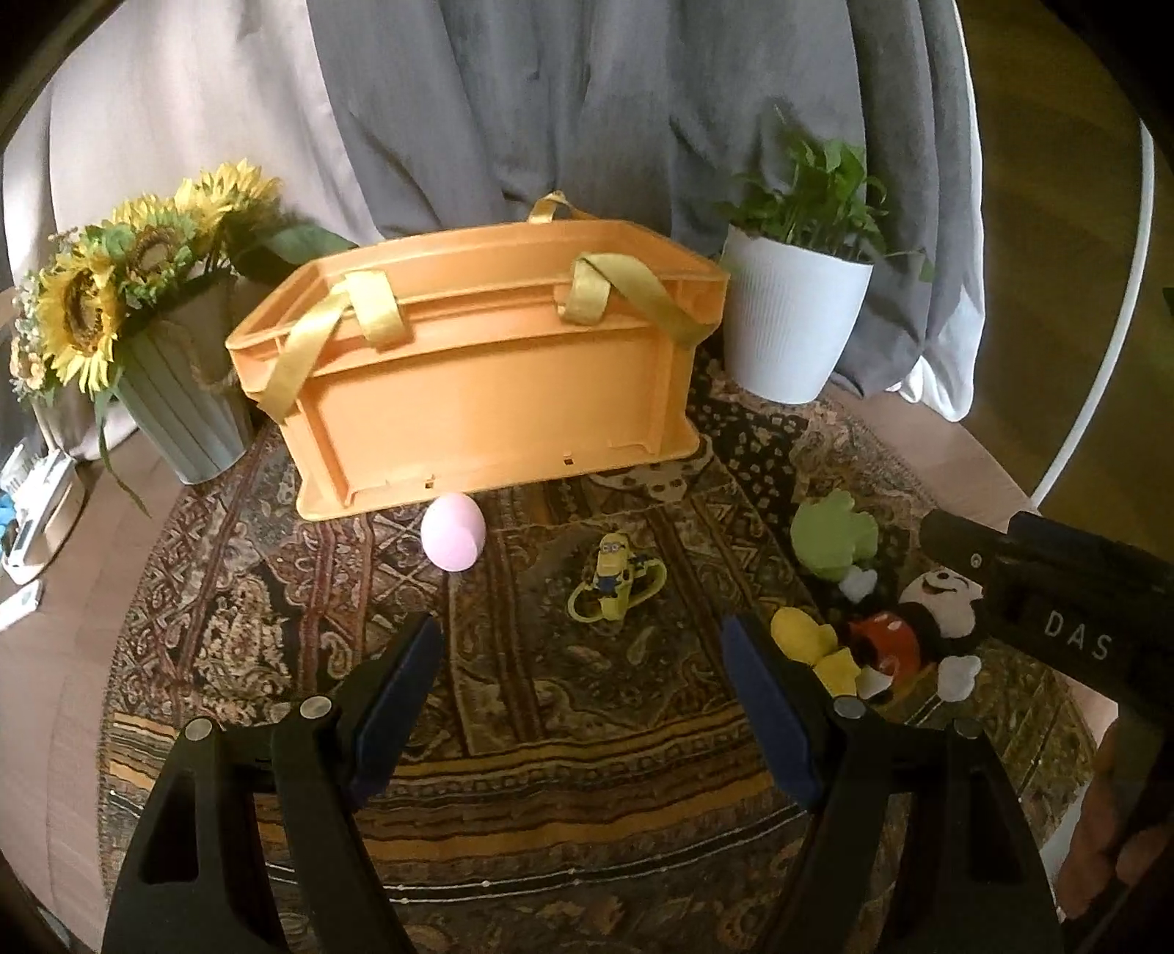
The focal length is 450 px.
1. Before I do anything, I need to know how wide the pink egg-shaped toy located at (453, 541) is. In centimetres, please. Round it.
4 centimetres
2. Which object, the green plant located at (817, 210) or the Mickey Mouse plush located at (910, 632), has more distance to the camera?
the green plant
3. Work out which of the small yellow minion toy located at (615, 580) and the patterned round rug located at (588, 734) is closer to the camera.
the patterned round rug
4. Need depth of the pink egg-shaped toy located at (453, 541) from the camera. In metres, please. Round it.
0.24 metres
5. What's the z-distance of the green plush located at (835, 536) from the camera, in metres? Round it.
0.24 metres
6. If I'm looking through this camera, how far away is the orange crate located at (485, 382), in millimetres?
250 millimetres
